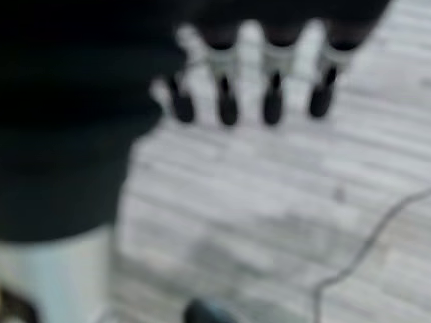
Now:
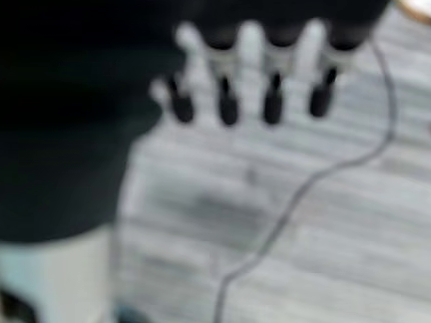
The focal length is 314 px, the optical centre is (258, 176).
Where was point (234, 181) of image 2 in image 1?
[323, 199]
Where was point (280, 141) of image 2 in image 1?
[371, 161]
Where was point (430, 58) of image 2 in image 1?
out of view
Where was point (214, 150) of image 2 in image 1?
[304, 167]
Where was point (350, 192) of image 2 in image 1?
out of view
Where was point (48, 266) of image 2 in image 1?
moved
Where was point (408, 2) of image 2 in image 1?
out of view
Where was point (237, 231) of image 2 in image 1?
[325, 248]
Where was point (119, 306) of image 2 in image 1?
[214, 305]
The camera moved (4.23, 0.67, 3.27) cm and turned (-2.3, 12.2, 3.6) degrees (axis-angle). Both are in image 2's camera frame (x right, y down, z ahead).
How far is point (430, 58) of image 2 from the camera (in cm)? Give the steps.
In image 1: out of view, so can't triangulate
Depth by eye ≈ 80.7 cm
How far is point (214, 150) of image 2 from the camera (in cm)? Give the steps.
In image 1: (304, 167)
Lens distortion: small
With the camera's turn undone = (304, 167) rotated by (2.3, -12.2, -3.6) degrees = (236, 154)
Parallax in x = 236 − 214 = 22 px
Pixels from centre = 236 − 258 = -22 px
Depth = (focal length × move right − pixels from centre × move ahead) / parallax = (314 × 4.23 − (-22) × 3.27) / 22 = (1328.22 − (-71.94)) / 22 = 1400.16 / 22 = 63.6 cm
